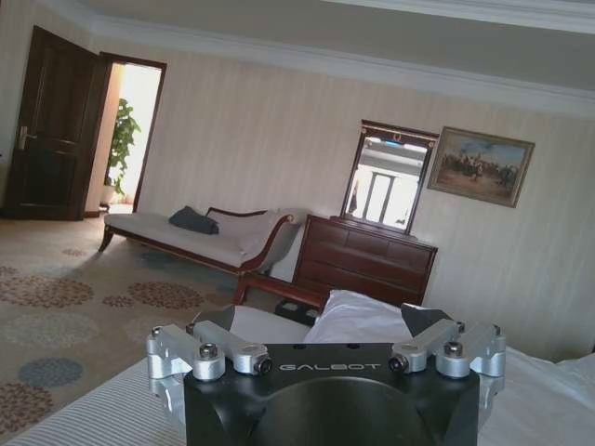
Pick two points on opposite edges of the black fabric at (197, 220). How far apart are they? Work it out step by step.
Physical size ≈ 44.8 cm
Opposite edges: (173, 214), (217, 225)
Size in pixels = √((217 - 173)² + (225 - 214)²) = 45 px
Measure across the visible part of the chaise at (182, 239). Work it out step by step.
Physical size ≈ 181.3 cm
Opposite edges: (103, 238), (291, 242)
Size in pixels = √((291 - 103)² + (242 - 238)²) = 188 px
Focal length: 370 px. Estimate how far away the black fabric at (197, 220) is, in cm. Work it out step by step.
Distance = focal length · physical size / size in pixels = 370 · 44.8 / 45 = 368.4 cm
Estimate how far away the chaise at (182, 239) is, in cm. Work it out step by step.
Distance = focal length · physical size / size in pixels = 370 · 181.3 / 188 = 356.8 cm
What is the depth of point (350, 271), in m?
3.247
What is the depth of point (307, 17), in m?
2.994
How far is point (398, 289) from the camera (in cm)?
315.8
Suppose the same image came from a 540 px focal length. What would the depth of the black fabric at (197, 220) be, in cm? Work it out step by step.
Distance = focal length · physical size / size in pixels = 540 · 44.8 / 45 = 537.6 cm
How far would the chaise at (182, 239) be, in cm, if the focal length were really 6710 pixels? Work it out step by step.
Distance = focal length · physical size / size in pixels = 6710 · 181.3 / 188 = 6470.9 cm
